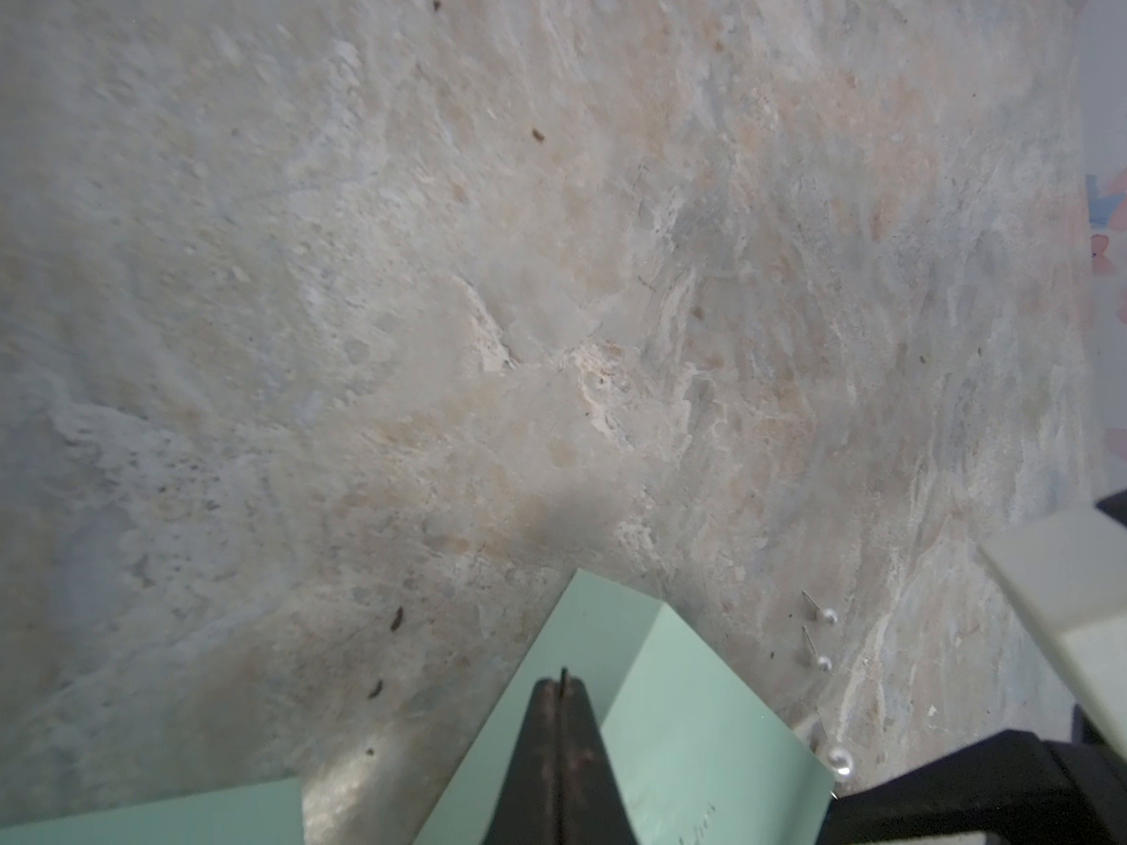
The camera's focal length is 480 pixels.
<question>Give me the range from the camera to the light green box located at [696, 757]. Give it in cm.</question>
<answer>11.0 cm</answer>
